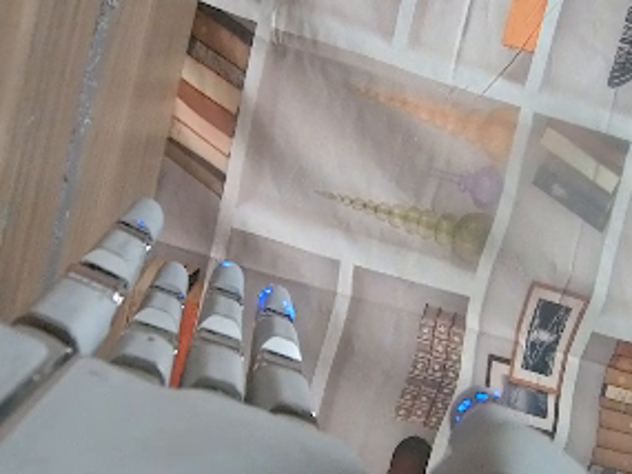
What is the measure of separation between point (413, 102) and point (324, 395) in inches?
12.65

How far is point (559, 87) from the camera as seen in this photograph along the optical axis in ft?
1.93

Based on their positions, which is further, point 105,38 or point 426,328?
point 426,328

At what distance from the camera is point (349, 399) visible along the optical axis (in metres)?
0.57

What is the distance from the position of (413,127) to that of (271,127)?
0.16 m

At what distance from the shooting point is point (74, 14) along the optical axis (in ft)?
0.78

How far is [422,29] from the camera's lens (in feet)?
1.86

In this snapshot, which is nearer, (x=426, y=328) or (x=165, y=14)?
(x=165, y=14)

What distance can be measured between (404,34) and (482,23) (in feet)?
0.29

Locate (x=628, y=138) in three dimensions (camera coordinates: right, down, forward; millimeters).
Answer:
(354, -102, 603)

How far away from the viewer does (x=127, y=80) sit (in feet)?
1.13

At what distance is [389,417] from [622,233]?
33.7 cm

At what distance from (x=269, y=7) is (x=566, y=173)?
1.232 ft

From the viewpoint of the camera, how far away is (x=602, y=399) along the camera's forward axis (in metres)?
0.62

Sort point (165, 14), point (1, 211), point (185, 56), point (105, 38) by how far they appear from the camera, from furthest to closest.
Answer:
1. point (185, 56)
2. point (165, 14)
3. point (105, 38)
4. point (1, 211)

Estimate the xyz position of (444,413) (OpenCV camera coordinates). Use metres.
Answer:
(0.150, 0.195, 0.591)

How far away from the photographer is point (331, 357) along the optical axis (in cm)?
56.6

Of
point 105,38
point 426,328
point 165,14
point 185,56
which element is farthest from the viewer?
point 426,328

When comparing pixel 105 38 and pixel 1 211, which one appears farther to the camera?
pixel 105 38

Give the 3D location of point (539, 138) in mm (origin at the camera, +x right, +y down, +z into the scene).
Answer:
(250, -101, 588)

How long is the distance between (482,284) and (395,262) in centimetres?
10.6

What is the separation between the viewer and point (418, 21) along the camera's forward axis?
1.854ft

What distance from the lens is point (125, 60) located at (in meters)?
0.33
